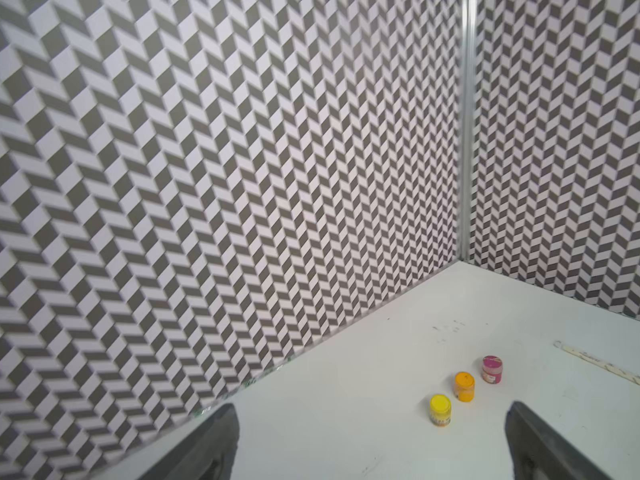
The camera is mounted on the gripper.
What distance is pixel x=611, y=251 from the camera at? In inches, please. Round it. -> Roughly 20 inches from the viewpoint.
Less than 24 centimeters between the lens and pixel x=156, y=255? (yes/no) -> no
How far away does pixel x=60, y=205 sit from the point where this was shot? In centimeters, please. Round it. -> Around 41 centimeters.
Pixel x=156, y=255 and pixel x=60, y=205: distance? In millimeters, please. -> ~119 millimeters
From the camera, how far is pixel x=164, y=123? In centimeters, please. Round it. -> Its depth is about 44 centimeters.
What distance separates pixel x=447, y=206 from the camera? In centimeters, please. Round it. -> 77 centimeters or so.
